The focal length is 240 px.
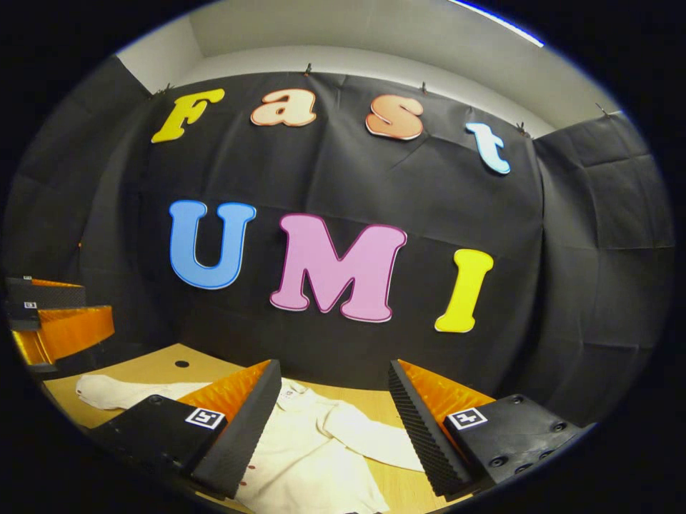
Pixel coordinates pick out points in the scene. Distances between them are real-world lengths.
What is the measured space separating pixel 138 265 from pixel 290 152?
2.582 feet

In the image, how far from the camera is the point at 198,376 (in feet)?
1.83

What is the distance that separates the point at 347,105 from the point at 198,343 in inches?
47.16

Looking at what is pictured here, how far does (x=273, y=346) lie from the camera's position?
2.276ft

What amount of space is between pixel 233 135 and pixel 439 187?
2.486 feet

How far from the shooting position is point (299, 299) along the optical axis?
66.8 cm

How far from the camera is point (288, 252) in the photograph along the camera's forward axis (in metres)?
0.67

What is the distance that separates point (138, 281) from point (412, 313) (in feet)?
3.38

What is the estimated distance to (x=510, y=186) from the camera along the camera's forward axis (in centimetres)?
68.8

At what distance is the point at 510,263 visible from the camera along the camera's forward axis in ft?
2.22

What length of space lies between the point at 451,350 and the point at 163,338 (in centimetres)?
111.3

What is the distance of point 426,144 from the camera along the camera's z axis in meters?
0.69

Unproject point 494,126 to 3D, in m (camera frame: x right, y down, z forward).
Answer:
(0.724, -0.705, 0.729)

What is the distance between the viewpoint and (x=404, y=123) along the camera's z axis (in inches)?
28.07

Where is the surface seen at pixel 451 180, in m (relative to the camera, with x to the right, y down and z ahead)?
(0.373, -0.300, 0.683)

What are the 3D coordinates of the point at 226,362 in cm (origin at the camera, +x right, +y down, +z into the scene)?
(-44.5, 45.8, 70.6)

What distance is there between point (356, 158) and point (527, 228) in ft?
2.39

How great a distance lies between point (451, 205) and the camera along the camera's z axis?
678 millimetres
